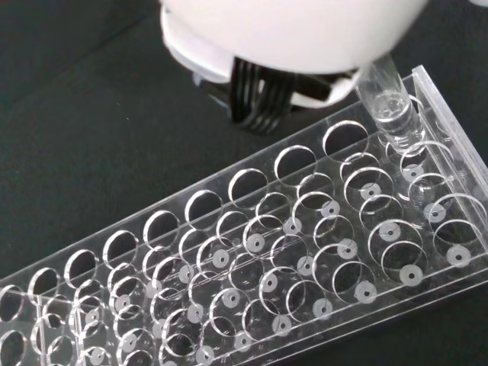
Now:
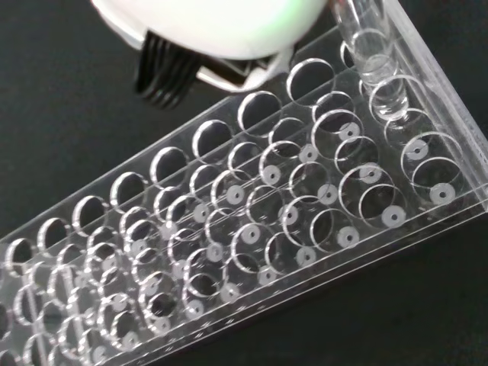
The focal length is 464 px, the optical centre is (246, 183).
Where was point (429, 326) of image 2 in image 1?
out of view
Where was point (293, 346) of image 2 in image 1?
out of view
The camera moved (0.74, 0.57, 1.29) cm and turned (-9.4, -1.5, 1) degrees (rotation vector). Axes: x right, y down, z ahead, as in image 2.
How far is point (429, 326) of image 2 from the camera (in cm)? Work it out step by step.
In image 1: out of view, so can't triangulate
Depth by eye ~ 21.3 cm
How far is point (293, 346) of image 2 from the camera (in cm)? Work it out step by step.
In image 1: out of view, so can't triangulate
Depth by eye ~ 23.7 cm
